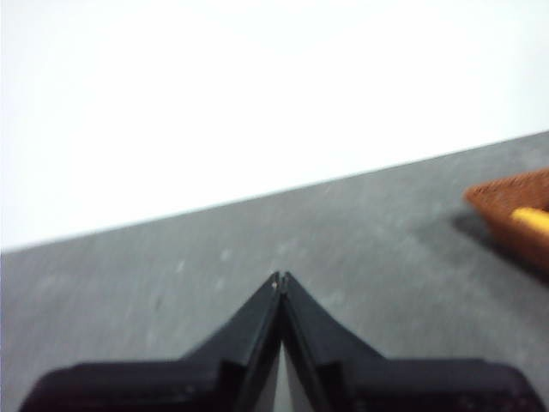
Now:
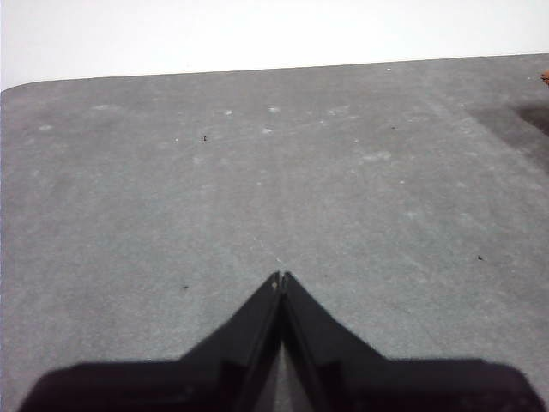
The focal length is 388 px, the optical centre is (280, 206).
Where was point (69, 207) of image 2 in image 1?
out of view
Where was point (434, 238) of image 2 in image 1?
hidden
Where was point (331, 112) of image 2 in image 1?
[281, 250]
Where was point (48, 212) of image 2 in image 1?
out of view
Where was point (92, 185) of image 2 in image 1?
hidden
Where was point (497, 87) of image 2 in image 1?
[428, 197]
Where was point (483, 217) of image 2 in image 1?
hidden
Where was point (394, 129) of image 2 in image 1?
[342, 262]
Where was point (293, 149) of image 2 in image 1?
hidden
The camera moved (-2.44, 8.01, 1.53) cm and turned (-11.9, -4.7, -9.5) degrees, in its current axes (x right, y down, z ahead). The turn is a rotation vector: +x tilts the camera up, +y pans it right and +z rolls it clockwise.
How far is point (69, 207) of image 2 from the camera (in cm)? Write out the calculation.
Match in image 1: out of view, so can't triangulate
Depth ≈ 35.9 cm
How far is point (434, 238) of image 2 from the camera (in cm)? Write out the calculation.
Match in image 1: hidden, so can't triangulate
Depth ≈ 31.3 cm
